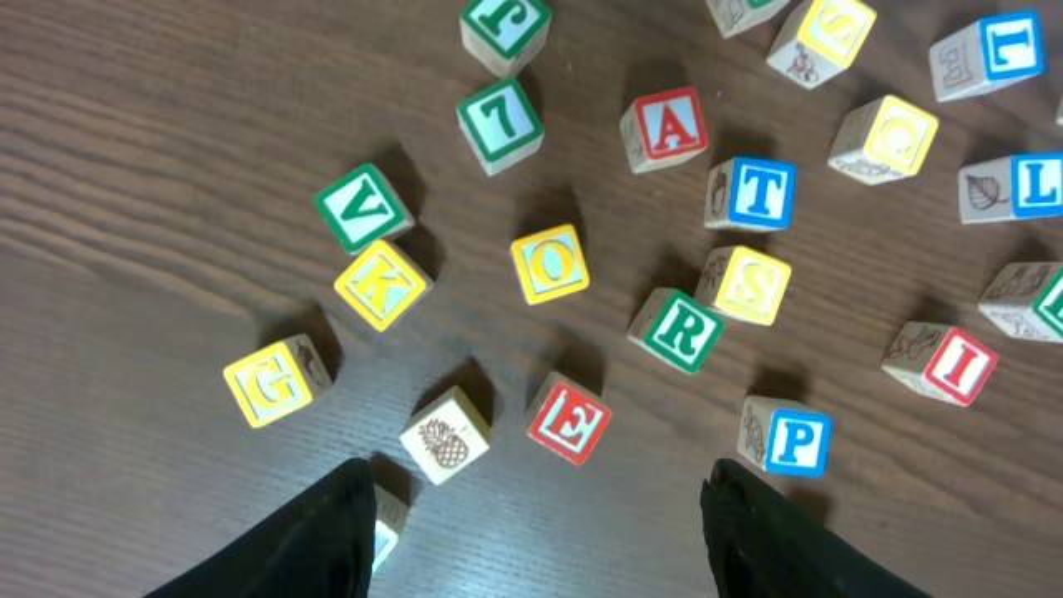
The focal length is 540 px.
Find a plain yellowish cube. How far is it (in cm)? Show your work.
Position in the image: (278, 379)
Opposite edges: (262, 348), (293, 409)
Size in pixels = sqrt((293 - 262)^2 + (409 - 348)^2) = 68 px
Physical size: about 3.0 cm
Distance = focal length * physical size / size in pixels = 540 * 3.0 / 68 = 23.8 cm
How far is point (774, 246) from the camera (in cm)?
28.0
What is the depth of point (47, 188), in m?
0.253
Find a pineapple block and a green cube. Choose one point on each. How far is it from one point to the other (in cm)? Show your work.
Pineapple block: at (444, 437), depth: about 24.1 cm
Green cube: at (359, 205), depth: about 23.4 cm
Difference in the image plane: about 10.9 cm
Depth difference = 24.1 - 23.4 = 0.7 cm
Straight-line distance = sqrt(difference in the image plane^2 + depth difference^2) = sqrt(10.9^2 + 0.7^2) = 10.9 cm
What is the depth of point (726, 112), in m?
0.275
